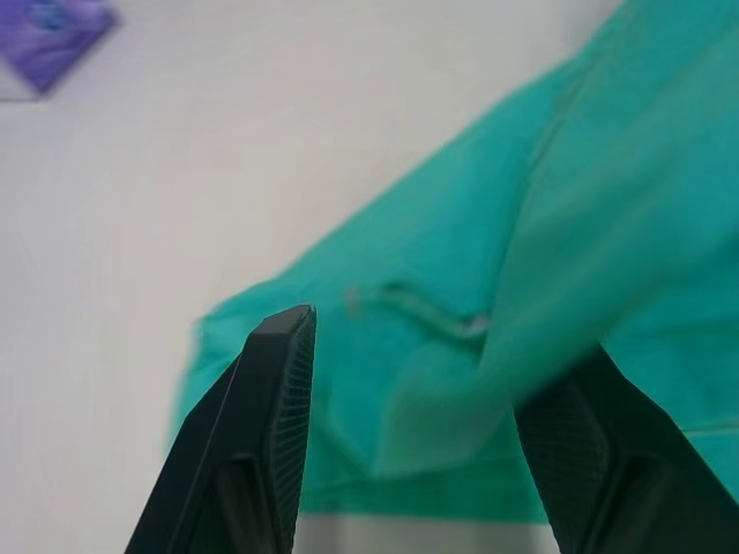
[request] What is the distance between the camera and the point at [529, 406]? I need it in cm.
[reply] 7.9
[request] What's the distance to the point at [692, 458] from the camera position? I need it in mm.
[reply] 60
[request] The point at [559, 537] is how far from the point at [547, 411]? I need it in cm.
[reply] 2.1
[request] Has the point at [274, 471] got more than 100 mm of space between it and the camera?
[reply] No
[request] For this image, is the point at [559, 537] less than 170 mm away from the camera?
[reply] Yes
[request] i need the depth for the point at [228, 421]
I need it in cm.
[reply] 6.5
